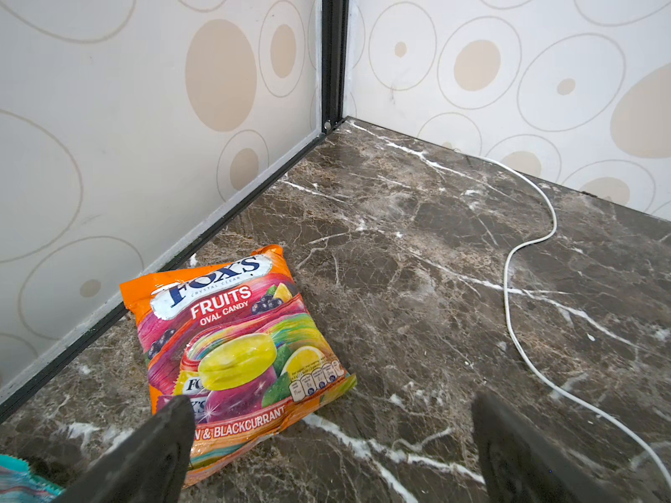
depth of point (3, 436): 185mm
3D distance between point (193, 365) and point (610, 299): 374mm
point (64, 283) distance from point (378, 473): 303mm
